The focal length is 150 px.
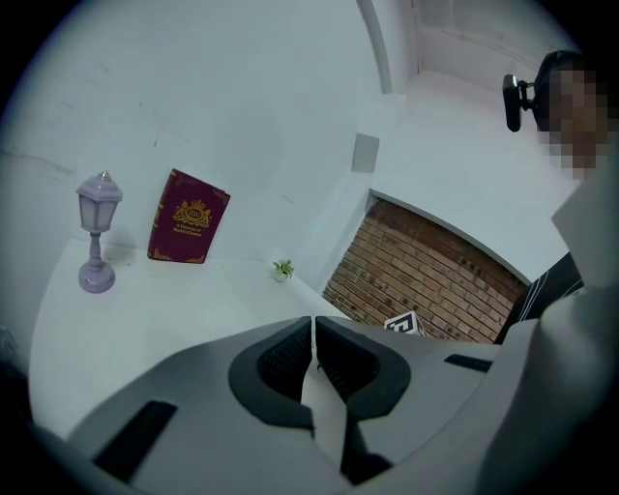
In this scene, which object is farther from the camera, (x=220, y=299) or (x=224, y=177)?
(x=224, y=177)

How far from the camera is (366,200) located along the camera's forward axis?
88.8cm

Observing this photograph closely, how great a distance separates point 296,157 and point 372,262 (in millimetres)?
768

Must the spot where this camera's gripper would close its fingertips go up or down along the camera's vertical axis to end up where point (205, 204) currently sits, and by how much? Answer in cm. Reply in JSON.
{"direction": "up", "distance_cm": 16.0}

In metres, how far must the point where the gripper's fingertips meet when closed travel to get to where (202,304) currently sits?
0.292

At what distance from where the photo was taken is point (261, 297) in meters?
0.411

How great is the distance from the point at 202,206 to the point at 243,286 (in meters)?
0.251

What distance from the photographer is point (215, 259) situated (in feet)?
1.450

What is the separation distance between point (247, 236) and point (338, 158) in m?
0.609

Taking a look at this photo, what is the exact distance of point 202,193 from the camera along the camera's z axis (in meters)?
0.294

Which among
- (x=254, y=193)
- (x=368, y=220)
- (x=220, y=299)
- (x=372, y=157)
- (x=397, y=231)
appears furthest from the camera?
(x=368, y=220)

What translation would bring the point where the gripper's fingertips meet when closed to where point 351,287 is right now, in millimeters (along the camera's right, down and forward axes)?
(277, 225, 844)

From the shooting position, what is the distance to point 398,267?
0.836 metres

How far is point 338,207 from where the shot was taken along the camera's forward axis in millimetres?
854

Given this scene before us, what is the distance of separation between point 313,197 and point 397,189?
51.1 cm

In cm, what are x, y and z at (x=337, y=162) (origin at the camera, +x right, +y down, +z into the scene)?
(14.5, -44.7, 70.5)

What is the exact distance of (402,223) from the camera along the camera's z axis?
85.7 centimetres

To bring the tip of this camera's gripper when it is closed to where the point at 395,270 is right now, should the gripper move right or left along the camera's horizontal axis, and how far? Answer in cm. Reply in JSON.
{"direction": "right", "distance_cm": 53.4}

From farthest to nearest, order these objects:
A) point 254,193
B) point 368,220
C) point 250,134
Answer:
point 368,220 → point 254,193 → point 250,134

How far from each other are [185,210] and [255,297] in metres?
0.296

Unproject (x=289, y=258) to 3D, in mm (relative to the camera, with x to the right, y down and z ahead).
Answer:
(-111, 65, 803)

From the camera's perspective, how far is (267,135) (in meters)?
0.369

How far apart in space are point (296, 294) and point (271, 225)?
0.292 metres

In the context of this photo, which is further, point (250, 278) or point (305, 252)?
point (305, 252)

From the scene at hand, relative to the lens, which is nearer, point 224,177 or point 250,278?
point 224,177

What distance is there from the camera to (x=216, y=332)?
22.4 centimetres

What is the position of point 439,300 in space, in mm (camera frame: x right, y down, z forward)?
(792, 326, 687)
